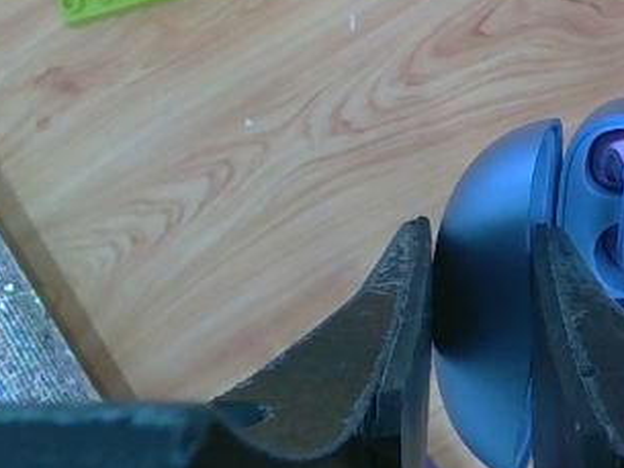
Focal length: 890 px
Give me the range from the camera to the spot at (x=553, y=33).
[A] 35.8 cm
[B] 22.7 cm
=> A
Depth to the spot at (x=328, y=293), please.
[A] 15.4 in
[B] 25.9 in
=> A
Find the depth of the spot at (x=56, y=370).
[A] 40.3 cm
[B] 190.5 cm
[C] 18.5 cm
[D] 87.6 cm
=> A
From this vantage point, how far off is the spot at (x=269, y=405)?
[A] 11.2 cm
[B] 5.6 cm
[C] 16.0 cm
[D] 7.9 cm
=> D
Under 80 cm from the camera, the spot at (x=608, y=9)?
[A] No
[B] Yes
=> B
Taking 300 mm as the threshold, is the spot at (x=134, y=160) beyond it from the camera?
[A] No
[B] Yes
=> B
